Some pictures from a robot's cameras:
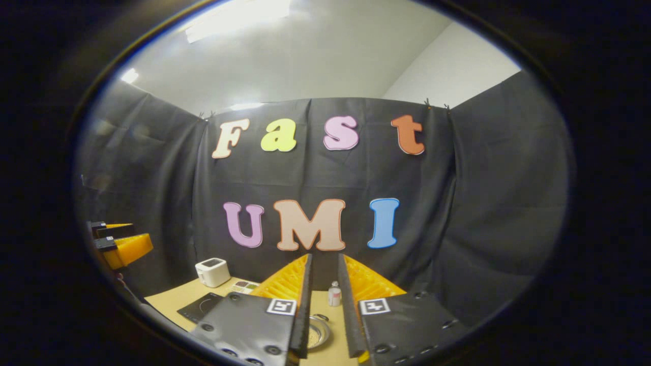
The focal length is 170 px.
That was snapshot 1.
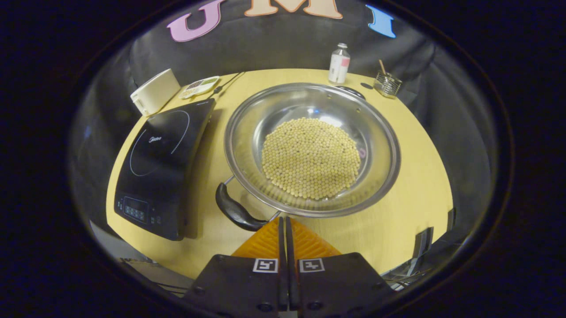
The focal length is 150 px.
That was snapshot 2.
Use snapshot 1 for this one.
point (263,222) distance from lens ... 818 millimeters
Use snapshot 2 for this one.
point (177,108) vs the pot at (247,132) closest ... The pot at (247,132)
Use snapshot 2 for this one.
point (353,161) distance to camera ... 218 millimeters
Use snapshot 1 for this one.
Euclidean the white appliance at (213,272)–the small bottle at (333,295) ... 657 millimeters
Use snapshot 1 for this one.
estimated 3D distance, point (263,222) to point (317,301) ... 581 millimeters
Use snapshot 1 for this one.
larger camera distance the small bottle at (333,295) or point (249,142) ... Point (249,142)
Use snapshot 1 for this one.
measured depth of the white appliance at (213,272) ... 621 millimeters
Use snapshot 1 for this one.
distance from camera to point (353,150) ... 850 millimeters
